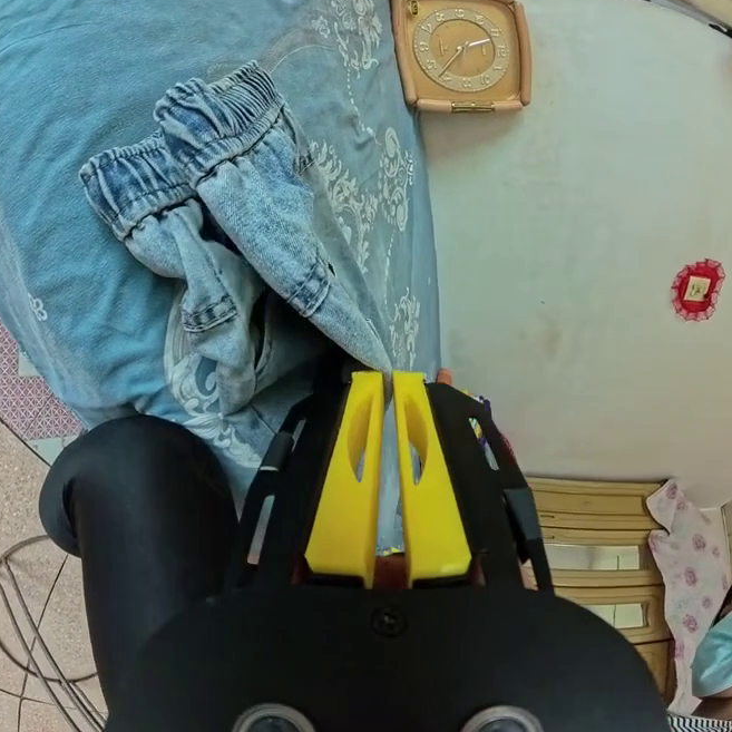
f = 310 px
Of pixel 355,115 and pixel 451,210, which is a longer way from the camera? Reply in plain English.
Pixel 451,210.
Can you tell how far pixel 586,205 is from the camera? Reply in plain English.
That's 78.5 cm.
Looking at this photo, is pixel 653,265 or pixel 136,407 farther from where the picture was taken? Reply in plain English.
Pixel 653,265.
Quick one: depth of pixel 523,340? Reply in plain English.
123.0 cm or so.
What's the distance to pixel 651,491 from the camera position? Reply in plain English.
Approximately 143.5 cm.
